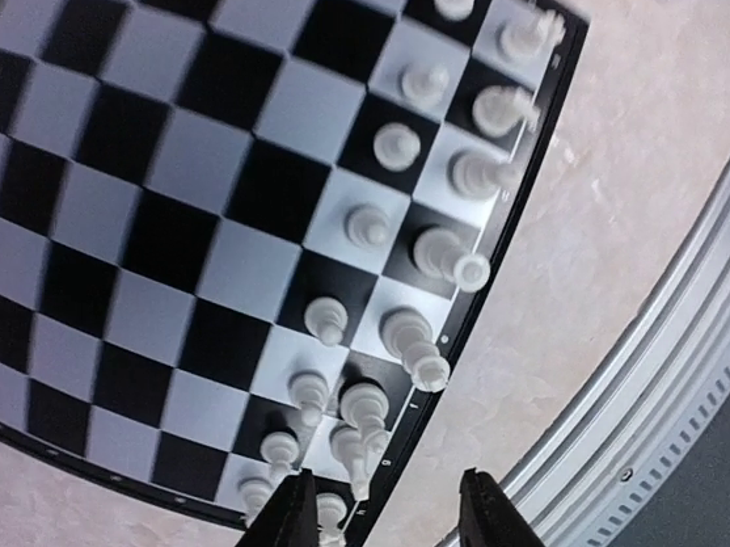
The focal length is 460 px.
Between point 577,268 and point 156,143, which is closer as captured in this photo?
point 156,143

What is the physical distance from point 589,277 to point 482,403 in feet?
0.270

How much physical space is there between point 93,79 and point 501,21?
0.524 feet

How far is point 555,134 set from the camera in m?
0.193

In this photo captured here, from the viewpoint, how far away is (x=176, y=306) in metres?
0.166

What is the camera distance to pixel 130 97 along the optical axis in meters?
0.146

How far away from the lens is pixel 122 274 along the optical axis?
0.525ft

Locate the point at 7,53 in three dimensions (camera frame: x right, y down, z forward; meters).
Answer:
(-0.143, -0.086, 0.131)

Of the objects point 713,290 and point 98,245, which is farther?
point 713,290

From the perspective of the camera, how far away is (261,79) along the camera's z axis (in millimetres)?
153

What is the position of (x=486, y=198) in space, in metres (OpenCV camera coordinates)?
(0.047, -0.029, 0.174)

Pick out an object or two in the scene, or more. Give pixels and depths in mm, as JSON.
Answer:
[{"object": "metal rail", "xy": [693, 382], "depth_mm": 243}]

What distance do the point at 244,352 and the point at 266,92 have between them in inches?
3.85

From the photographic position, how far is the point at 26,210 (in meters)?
0.147

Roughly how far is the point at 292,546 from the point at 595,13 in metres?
0.243

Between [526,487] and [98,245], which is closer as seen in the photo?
[98,245]

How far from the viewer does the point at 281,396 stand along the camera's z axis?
182mm

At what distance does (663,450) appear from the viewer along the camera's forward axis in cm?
25.1
